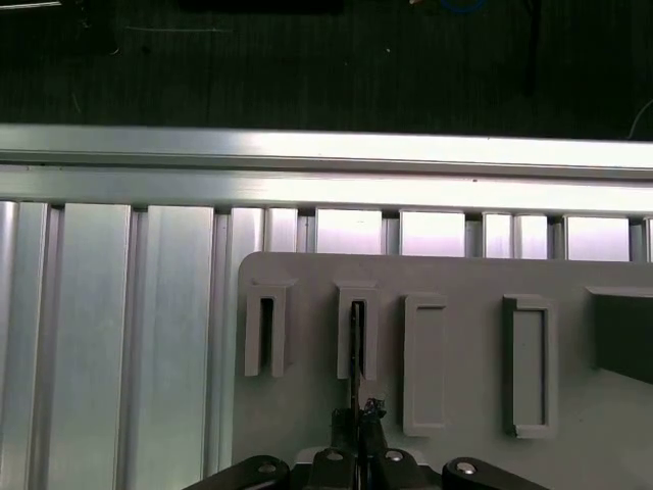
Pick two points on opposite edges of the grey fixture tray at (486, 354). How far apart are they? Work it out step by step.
True size ≈ 9.0 cm
Opposite edges: (443, 462), (449, 258)
Size in pixels = √((449 - 443)² + (462 - 258)²) = 204 px
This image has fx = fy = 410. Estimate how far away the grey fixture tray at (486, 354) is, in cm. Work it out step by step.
Depth = focal length × true size / size in pixels = 410 × 9.0 / 204 = 18.1 cm
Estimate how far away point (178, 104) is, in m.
1.00
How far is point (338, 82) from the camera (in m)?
1.01
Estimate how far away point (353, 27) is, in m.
1.02
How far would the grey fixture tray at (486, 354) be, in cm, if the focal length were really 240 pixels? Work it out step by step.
Depth = focal length × true size / size in pixels = 240 × 9.0 / 204 = 10.6 cm
